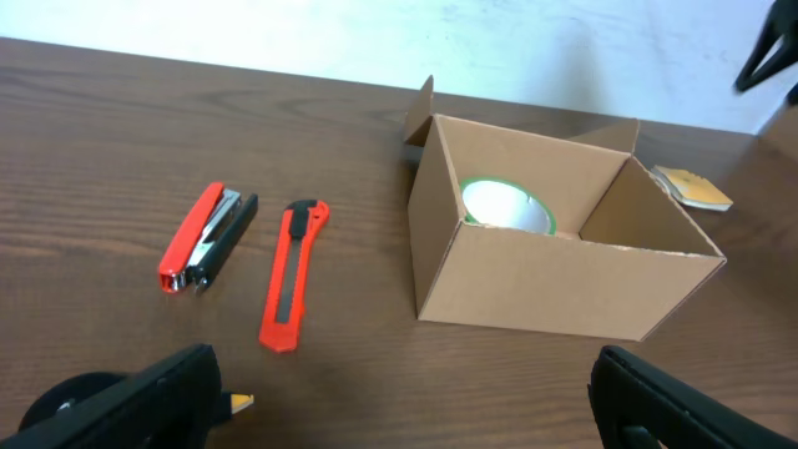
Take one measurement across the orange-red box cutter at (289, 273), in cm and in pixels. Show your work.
Actual size ≈ 2.6 cm
Edge pixels: (272, 269), (305, 278)
Size in pixels = √((305 - 272)² + (278 - 269)²) = 34 px
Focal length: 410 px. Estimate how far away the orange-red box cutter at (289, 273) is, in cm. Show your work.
Depth = focal length × actual size / size in pixels = 410 × 2.6 / 34 = 31.4 cm
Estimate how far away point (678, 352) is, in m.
0.331
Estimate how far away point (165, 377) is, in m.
0.076
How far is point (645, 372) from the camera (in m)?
0.078
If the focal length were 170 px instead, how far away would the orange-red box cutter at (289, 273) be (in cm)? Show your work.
Depth = focal length × actual size / size in pixels = 170 × 2.6 / 34 = 13.0 cm
